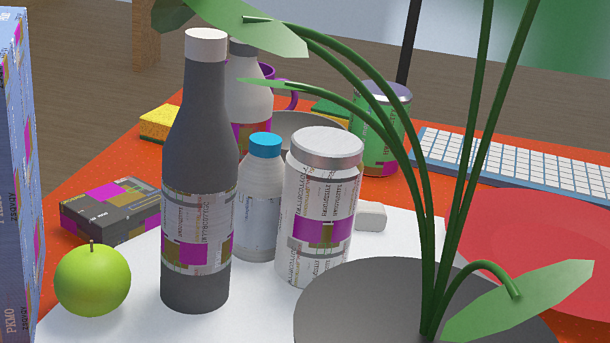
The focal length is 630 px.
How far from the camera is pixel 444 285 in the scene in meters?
0.318

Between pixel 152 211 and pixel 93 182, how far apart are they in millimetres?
127

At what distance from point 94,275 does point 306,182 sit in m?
0.182

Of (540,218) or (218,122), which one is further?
(540,218)

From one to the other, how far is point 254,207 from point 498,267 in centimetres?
35.2

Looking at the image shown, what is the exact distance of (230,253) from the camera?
20.72 inches

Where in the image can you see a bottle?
(199, 184)

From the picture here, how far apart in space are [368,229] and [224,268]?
0.678ft

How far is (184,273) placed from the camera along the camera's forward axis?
508 millimetres

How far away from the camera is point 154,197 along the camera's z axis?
25.08 inches

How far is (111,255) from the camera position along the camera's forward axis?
500 millimetres

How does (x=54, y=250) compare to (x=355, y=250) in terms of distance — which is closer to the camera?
(x=54, y=250)

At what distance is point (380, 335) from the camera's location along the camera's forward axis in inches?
12.99

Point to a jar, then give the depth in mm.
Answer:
(318,203), 528 mm

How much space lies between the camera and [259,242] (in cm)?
59.4

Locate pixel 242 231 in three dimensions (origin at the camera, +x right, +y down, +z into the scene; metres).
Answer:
(-0.059, 0.056, 0.593)

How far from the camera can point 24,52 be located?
0.471 meters

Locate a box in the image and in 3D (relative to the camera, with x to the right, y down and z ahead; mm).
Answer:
[113,211], at (-184, 39, 604)

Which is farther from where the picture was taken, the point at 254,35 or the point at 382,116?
the point at 382,116

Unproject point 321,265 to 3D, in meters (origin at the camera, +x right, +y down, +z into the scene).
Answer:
(0.015, 0.083, 0.556)
